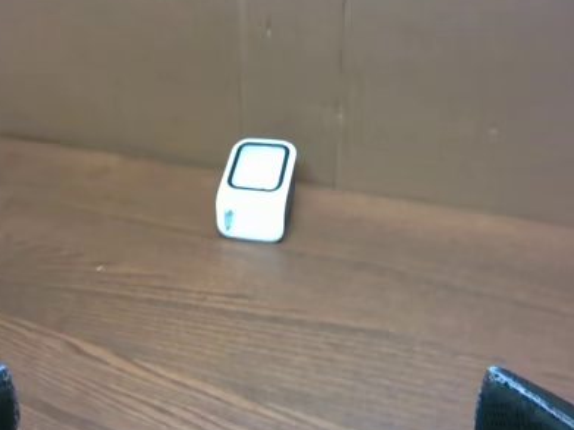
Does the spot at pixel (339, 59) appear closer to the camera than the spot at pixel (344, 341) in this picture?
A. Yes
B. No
B.
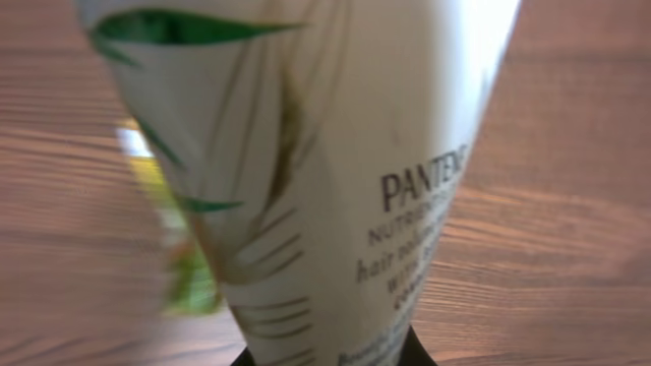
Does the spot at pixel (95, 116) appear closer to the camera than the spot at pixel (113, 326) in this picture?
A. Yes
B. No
A.
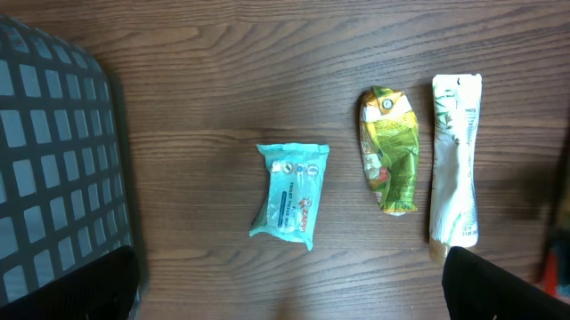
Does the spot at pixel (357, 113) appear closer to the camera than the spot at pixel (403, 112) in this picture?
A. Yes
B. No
B.
